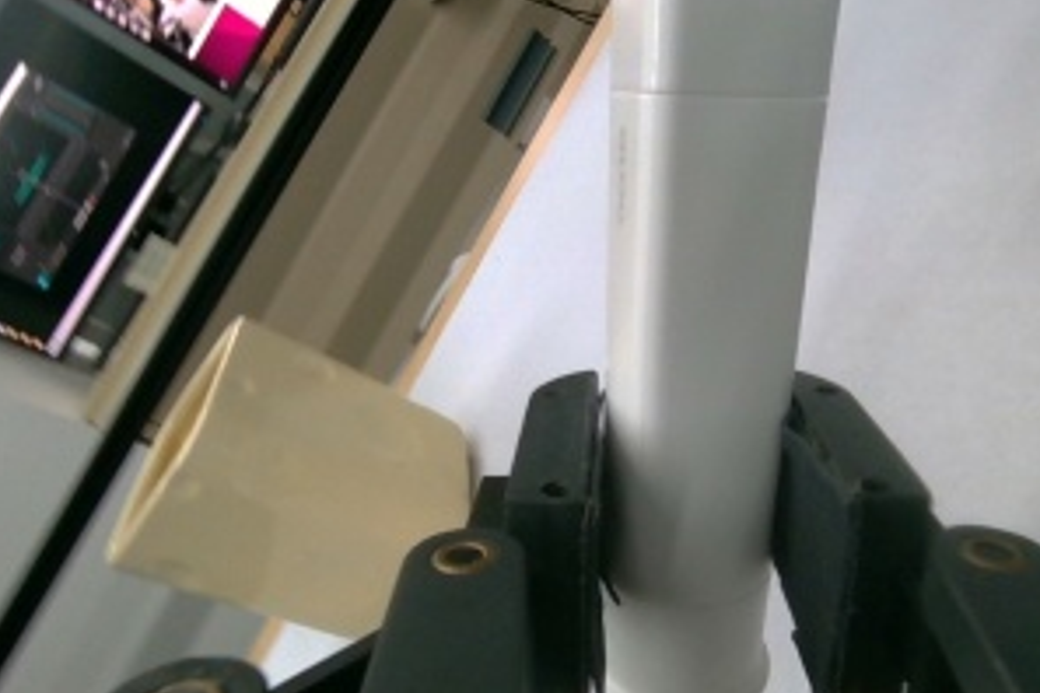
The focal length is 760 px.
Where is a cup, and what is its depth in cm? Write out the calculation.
Location: (299, 481)
Edges: (247, 608), (363, 376)
Size in the image = sqrt((363 - 247)**2 + (608 - 376)**2) = 259 px
Real size ~ 9.7 cm
Distance from the camera = focal length * real size / size in the image = 760 * 9.7 / 259 = 28.5 cm
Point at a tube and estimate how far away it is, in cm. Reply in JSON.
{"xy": [712, 323], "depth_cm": 8.4}
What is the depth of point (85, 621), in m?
1.26
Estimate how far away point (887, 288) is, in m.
0.20
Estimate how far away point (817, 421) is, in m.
0.09
